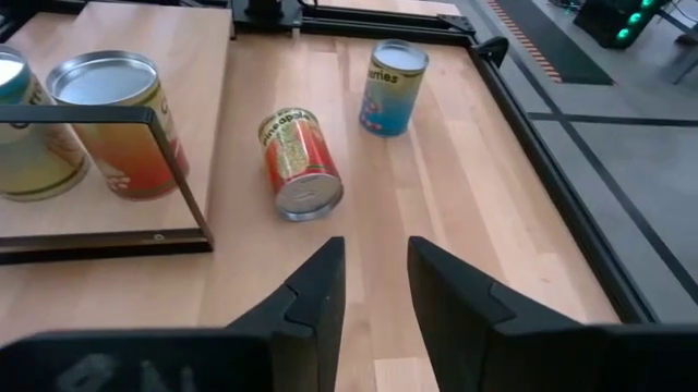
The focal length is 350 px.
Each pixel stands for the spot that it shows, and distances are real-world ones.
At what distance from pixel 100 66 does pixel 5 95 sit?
5.7cm

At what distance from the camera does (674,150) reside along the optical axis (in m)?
2.049

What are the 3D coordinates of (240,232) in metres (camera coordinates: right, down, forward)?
(-0.105, 0.037, 0.340)

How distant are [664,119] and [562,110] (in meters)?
0.741

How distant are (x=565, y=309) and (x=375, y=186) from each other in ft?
0.726

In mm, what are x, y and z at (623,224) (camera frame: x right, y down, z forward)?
(1255, 142, 1599)

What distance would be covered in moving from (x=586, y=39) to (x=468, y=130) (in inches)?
131.54

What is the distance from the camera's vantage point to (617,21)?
2947mm

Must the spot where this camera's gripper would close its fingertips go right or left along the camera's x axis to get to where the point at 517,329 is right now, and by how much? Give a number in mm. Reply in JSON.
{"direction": "right", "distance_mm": 17}

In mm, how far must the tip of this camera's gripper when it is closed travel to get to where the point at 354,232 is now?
248

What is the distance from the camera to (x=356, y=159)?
42.4 cm

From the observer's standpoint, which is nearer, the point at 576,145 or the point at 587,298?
the point at 587,298

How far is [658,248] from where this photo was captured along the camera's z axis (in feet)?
5.029

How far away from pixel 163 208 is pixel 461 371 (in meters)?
0.286

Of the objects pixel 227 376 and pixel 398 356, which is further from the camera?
pixel 398 356

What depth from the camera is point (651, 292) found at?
1.378 m

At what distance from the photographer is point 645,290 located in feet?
4.534

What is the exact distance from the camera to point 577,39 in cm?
295.4

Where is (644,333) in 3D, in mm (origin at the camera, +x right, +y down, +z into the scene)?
(29, 14, 34)

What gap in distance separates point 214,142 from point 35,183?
14.3 cm

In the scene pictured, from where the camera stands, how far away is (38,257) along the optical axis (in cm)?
29.4

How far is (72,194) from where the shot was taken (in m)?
0.291

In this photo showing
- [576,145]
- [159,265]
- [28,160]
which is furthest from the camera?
[576,145]

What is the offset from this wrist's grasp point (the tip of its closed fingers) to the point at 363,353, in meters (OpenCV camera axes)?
(0.001, 0.110, 0.174)

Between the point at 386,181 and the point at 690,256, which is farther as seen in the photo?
the point at 690,256

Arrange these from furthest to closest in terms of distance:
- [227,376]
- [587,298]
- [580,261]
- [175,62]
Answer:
1. [175,62]
2. [580,261]
3. [587,298]
4. [227,376]

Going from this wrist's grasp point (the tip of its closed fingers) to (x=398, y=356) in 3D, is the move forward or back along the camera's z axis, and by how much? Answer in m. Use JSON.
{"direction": "forward", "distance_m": 0.175}
